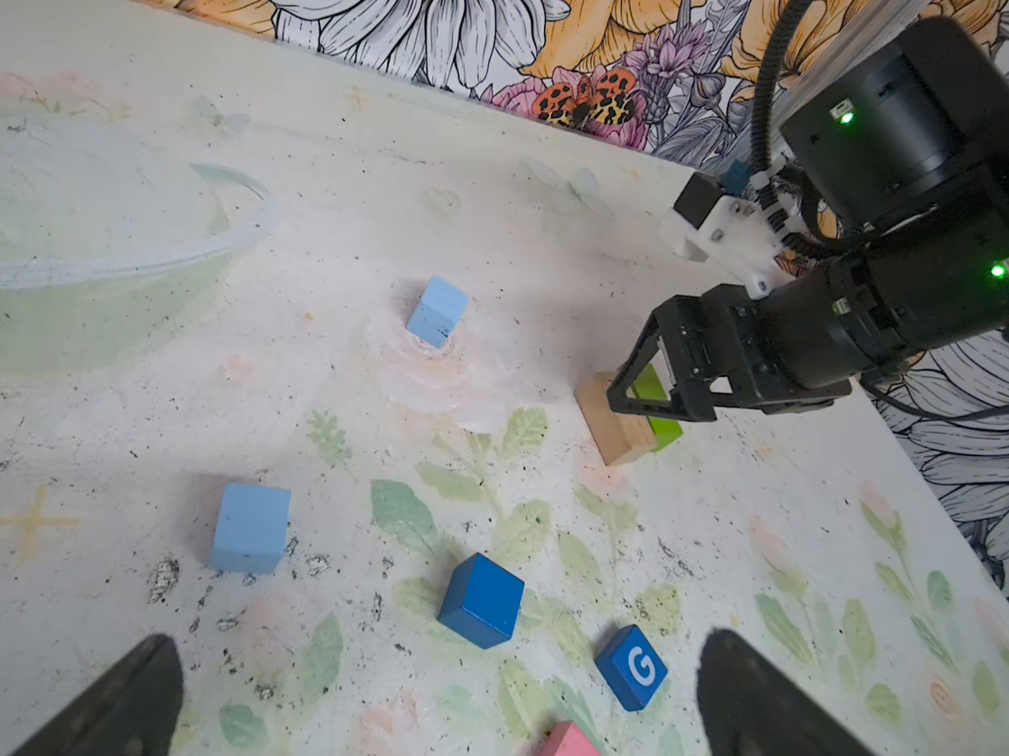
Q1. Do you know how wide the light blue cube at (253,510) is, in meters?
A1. Roughly 0.03 meters.

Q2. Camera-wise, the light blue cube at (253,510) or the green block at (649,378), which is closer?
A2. I'd say the light blue cube.

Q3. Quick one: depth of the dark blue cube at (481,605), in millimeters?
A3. Somewhere near 267 millimeters.

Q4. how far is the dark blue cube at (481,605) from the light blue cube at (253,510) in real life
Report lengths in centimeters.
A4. It comes to 12 centimeters.

